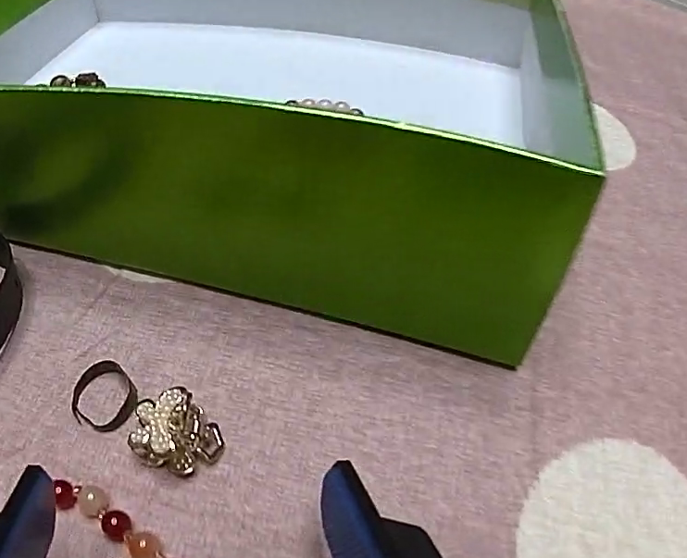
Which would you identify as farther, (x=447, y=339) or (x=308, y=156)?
(x=447, y=339)

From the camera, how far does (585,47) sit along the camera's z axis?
1.133 ft

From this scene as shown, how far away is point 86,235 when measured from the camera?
179mm

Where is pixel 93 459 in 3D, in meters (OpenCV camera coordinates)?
(-0.068, 0.050, 0.142)

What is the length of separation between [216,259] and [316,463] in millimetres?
69

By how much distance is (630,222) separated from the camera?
0.225 m

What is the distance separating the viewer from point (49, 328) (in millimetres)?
170

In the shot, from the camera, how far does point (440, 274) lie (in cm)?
15.1

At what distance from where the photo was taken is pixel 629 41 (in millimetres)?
369

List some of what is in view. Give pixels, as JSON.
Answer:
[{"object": "thin dark ring", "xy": [102, 398]}]

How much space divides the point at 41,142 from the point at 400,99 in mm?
173

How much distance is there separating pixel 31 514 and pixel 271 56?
0.266 metres

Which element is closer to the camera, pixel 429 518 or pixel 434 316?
pixel 429 518

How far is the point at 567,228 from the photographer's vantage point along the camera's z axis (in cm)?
12.8

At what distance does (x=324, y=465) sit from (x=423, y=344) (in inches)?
1.99

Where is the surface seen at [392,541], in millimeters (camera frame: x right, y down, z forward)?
(10, 44, 91)

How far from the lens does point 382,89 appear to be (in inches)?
10.80

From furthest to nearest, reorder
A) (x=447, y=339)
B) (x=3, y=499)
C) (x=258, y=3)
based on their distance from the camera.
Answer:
(x=258, y=3) → (x=447, y=339) → (x=3, y=499)
